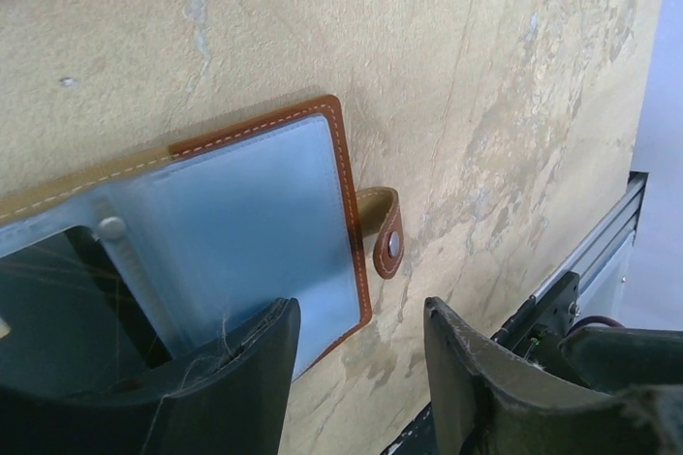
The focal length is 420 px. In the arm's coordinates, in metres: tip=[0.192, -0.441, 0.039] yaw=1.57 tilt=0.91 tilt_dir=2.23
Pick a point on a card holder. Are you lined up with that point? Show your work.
Card holder: at (228, 217)
Going straight down, the gripper lands at: (327, 290)
Gap right in the picture: about -0.037 m
Gap up in the picture: about 0.038 m
Picture right, in the arm's axes = (cos(yaw), sin(yaw)) = (cos(1.57), sin(1.57)) = (0.001, 1.000)
Picture up, in the arm's axes = (-sin(yaw), cos(yaw)) = (-1.000, 0.001)
Move = gap right * picture right + gap up * picture up = -0.037 * (0.001, 1.000) + 0.038 * (-1.000, 0.001) = (-0.038, -0.037) m
Goal = tip + move = (0.192, -0.441) + (-0.038, -0.037) = (0.154, -0.478) m
Distance to move = sqrt((-0.038)^2 + (-0.037)^2) = 0.053 m
Lined up (within 0.02 m)? 0.053 >= 0.02, so no
